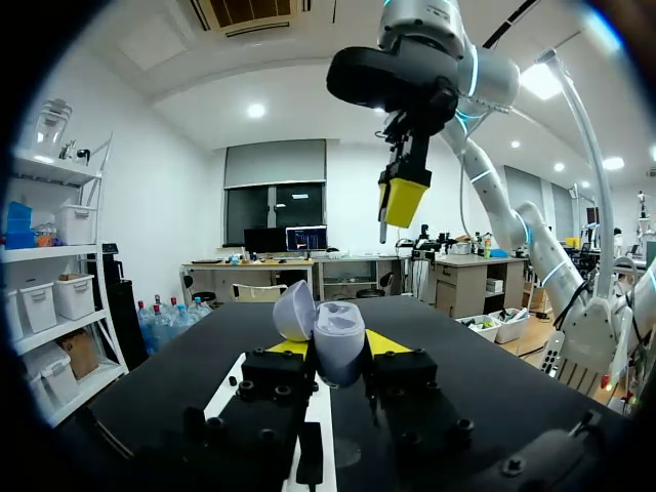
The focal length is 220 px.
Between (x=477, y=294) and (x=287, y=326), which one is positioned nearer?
(x=287, y=326)

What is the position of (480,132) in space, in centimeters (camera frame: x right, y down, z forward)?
(199.3, -164.9, 220.7)

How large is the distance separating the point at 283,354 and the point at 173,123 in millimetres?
3085

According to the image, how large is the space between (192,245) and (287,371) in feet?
10.46

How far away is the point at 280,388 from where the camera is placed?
0.216ft

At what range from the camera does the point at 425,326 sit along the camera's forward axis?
459 mm

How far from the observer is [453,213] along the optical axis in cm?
299.3

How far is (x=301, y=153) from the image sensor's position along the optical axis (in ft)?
9.79

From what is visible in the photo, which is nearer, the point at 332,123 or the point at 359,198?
the point at 332,123

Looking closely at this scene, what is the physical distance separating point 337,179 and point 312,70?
170.6cm

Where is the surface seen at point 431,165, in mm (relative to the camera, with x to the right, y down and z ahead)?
(1452, -1324, 2970)

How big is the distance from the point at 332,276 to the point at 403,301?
224.8 cm

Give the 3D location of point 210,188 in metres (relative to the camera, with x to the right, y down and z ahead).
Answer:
(-2.036, -0.995, 2.922)

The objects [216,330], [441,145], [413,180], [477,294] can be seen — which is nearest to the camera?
[413,180]

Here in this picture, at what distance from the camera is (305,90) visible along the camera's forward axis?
1.75 m

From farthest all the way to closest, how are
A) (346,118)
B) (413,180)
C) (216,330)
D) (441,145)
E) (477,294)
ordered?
(441,145), (346,118), (477,294), (216,330), (413,180)

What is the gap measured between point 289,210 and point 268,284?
1116mm

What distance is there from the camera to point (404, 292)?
2.67 meters

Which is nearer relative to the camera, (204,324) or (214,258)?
(204,324)

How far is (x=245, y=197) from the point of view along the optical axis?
3.06 m

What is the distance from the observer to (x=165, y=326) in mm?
1210

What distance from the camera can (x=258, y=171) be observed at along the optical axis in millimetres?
2978

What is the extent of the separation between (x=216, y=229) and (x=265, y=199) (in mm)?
907
